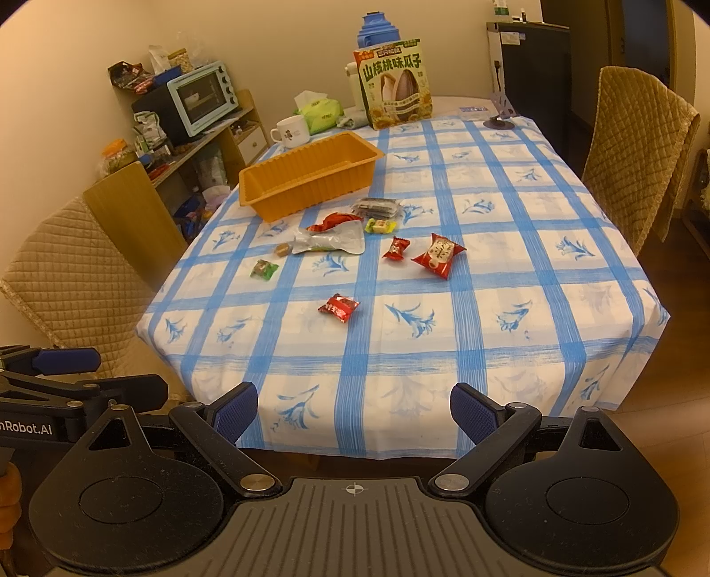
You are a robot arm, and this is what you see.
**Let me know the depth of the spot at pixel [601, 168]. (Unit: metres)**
approximately 0.823 metres

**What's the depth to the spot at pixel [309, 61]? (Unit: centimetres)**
approximately 126.9 centimetres

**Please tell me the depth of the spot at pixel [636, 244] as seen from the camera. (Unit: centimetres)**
approximately 72.0 centimetres

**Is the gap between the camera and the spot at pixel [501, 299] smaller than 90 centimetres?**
yes

